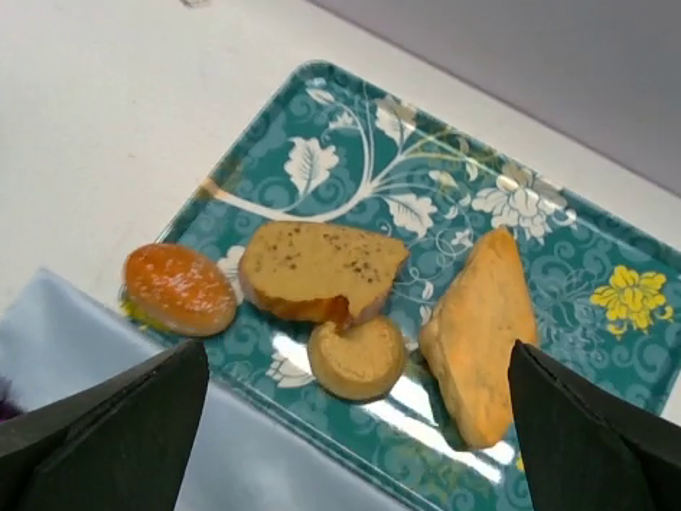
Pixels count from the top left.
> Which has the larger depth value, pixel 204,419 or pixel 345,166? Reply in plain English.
Pixel 345,166 is deeper.
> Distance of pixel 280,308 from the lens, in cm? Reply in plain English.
I'd say 37.4 cm.
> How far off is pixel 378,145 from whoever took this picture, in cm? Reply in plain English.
Close to 47.0 cm.
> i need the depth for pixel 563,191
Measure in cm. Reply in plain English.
Around 43.7 cm.
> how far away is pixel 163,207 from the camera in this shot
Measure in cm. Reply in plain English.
It's roughly 46.0 cm from the lens.
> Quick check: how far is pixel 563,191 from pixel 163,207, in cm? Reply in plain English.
31.6 cm
